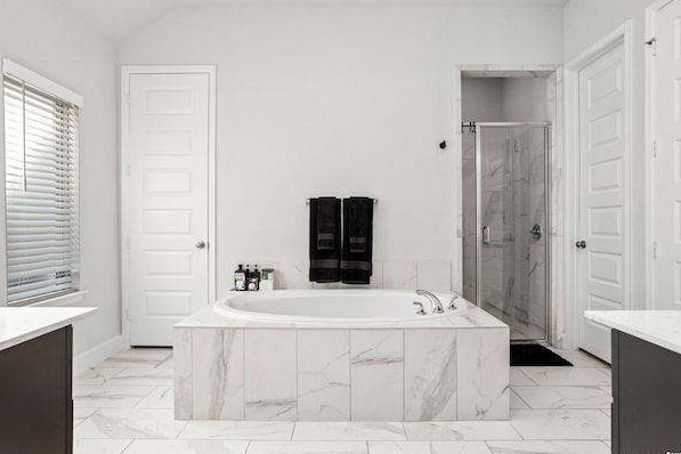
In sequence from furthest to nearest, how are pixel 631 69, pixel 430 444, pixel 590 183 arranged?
pixel 590 183 → pixel 631 69 → pixel 430 444

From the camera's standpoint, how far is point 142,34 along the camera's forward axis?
3.42 metres

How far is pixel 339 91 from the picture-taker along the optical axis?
11.1ft

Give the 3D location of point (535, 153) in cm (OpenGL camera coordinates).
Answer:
(151, 57, -349)

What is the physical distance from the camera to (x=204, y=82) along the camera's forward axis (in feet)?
11.2

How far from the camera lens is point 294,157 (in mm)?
3414

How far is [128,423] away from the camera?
86.4 inches

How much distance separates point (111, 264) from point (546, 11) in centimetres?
374

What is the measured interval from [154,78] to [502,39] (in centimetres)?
263

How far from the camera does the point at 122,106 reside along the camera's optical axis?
11.2 feet

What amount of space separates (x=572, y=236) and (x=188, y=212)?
2.85 meters

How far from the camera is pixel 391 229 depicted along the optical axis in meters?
3.41

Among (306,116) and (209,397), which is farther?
(306,116)

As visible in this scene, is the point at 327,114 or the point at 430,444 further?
the point at 327,114

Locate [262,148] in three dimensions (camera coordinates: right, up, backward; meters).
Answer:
(-0.58, 0.59, -3.42)

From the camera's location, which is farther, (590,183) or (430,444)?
(590,183)

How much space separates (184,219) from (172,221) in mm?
87

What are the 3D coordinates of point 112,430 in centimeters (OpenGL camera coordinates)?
(-105, -94, -213)

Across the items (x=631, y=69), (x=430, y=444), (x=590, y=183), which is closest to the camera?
(x=430, y=444)

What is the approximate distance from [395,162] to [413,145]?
0.19 m

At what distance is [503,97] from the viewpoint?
4285 millimetres

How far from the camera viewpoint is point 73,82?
115 inches

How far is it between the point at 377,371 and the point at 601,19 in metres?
2.62
